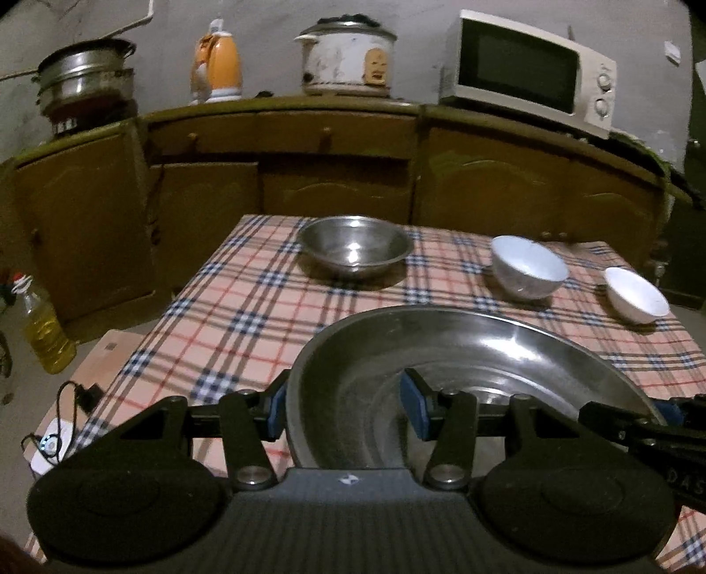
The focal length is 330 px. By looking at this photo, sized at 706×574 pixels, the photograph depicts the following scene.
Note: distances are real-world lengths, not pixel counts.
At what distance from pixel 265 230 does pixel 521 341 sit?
1.651 ft

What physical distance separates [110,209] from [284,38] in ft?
2.841

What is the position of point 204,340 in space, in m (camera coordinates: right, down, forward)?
(-0.164, 0.044, 0.339)

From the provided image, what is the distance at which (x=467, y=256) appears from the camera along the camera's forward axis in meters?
0.554

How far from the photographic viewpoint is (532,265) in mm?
475

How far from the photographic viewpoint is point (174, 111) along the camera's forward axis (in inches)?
27.05

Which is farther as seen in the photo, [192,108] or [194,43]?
[194,43]

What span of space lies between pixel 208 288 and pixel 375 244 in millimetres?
264

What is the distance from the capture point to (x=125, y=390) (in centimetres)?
26.0

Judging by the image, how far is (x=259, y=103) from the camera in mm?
665

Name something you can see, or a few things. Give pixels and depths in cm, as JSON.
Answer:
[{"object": "plaid-cloth table", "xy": [247, 300], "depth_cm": 41.0}]

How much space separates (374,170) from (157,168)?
623 millimetres

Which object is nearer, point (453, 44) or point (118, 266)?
point (453, 44)

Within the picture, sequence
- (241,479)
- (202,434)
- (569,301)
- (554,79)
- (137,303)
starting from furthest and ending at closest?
(137,303) > (554,79) > (569,301) > (202,434) > (241,479)

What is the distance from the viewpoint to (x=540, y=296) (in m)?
0.415

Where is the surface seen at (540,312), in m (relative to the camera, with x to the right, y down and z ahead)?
(0.280, 0.017, 0.432)

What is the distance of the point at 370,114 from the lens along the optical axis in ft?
2.118

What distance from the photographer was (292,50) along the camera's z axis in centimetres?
95.1
